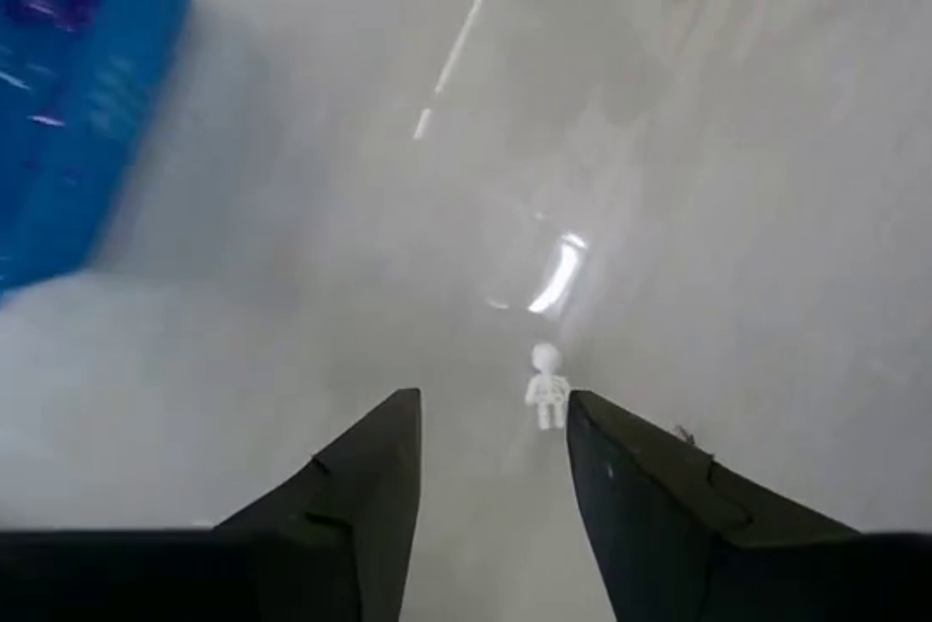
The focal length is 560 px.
[request] Could you work out how far sideways the hand has to go to line up with the white skeleton at (549, 387)? Reply in plain English.
[reply] 3.4 cm right.
[request] Could you work out how far sideways the hand has to go to line up with the blue basket at (23, 87)? Reply in plain English.
[reply] 18.3 cm left.
[request] How far ahead of the fingertips is the blue basket at (23, 87), measured along the gripper's pointing direction? Reply in plain English.
[reply] Estimated 14.7 cm.
[request] What forward advance puts the fingertips level with the white skeleton at (549, 387)? Reply in plain English.
[reply] 11.5 cm in the pointing direction.
[request] Which vertical adjustment, up or down in the camera picture, aims the jaws straight at the blue basket at (23, 87)? Reply in plain English.
[reply] It has to go up to point at the blue basket at (23, 87).
